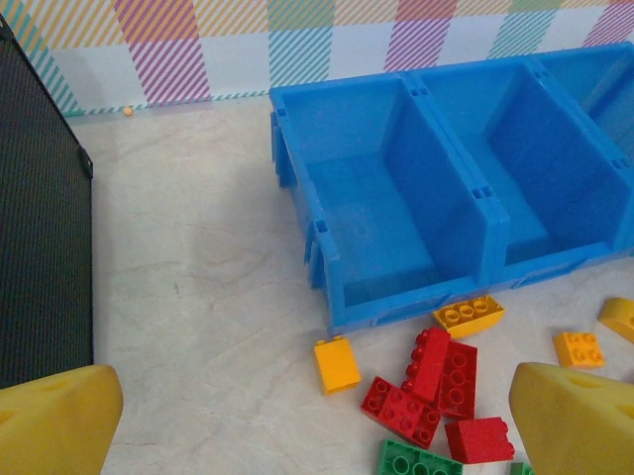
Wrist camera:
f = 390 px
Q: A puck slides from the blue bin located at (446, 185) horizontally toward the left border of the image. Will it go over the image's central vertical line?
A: yes
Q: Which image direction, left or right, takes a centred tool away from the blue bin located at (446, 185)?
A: left
